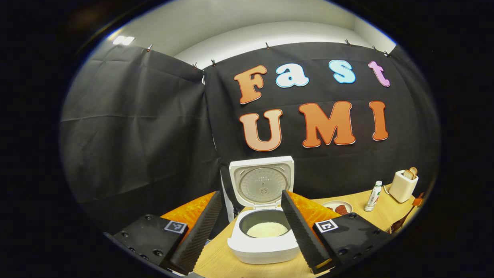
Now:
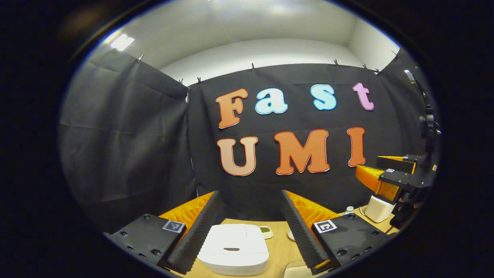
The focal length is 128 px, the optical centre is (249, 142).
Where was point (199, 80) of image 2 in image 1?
[213, 62]
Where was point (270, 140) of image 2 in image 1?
[295, 112]
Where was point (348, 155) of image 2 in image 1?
[372, 129]
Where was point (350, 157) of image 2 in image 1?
[373, 130]
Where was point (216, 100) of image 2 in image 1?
[235, 77]
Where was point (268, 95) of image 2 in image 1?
[288, 69]
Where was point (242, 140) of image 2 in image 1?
[266, 114]
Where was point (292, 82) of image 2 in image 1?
[309, 57]
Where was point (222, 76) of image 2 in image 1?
[236, 56]
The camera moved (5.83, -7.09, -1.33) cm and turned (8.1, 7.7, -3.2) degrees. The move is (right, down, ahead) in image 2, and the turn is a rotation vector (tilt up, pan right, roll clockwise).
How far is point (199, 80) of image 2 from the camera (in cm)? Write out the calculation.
In image 1: (213, 62)
Lens distortion: too large to triangulate
Depth by eye ~ 112.2 cm
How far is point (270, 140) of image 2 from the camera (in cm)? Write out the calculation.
In image 1: (295, 112)
Lens distortion: too large to triangulate
Depth by eye ~ 83.2 cm
